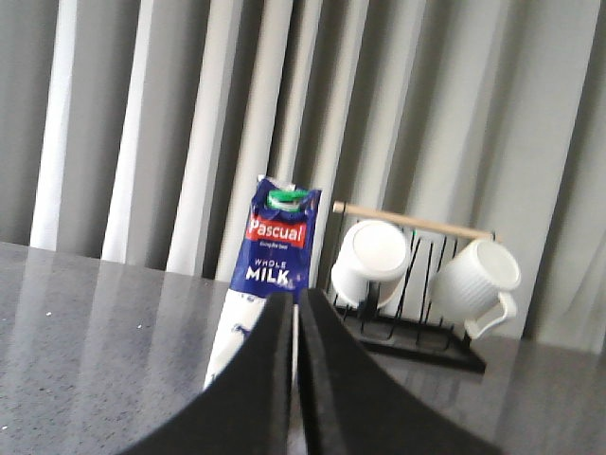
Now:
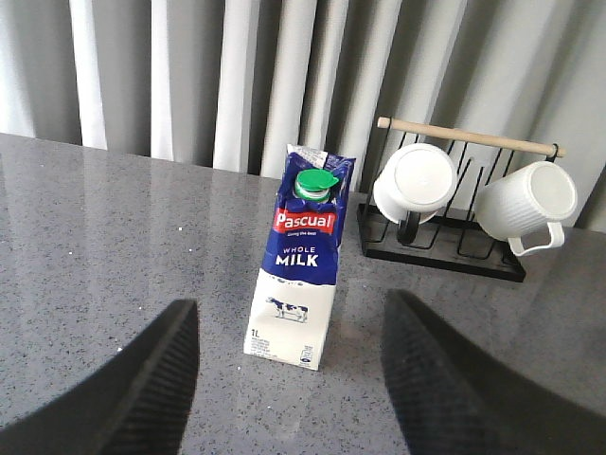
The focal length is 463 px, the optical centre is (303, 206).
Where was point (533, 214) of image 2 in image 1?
[484, 285]
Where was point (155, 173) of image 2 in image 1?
[105, 270]
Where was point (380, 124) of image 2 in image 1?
[335, 209]
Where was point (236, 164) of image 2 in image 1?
[190, 268]
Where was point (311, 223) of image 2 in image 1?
[282, 235]
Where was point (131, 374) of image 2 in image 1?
on the gripper
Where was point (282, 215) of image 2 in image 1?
[255, 221]
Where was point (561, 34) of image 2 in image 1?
[480, 154]
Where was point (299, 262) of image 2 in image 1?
[270, 277]
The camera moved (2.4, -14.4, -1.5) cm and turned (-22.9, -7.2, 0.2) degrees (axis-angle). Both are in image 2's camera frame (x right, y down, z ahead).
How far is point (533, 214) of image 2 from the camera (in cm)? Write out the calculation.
Match in image 1: (484, 285)
Lens distortion: small
With the camera's turn undone = (484, 285) rotated by (22.9, 7.2, -0.2) degrees = (558, 95)
Parallax in y = 95 − 214 = -119 px
Pixels from centre = 95 − 206 = -111 px
Depth = (focal length × move down − pixels from centre × move ahead) ÷ parallax = (463 × (-14.4) − (-111) × (-1.5)) ÷ (-119) = (-6667.2 − 166.5) ÷ (-119) = -6833.7 ÷ (-119) = 57.4 cm
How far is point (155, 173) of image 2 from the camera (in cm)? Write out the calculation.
Match in image 1: (105, 270)
Lens distortion: small
With the camera's turn undone = (105, 270) rotated by (22.9, 7.2, -0.2) degrees = (167, 83)
Parallax in y = 83 − 173 = -90 px
Pixels from centre = 83 − 206 = -123 px
Depth = (focal length × move down − pixels from centre × move ahead) ÷ parallax = (463 × (-14.4) − (-123) × (-1.5)) ÷ (-90) = (-6667.2 − 184.5) ÷ (-90) = -6851.7 ÷ (-90) = 76.1 cm
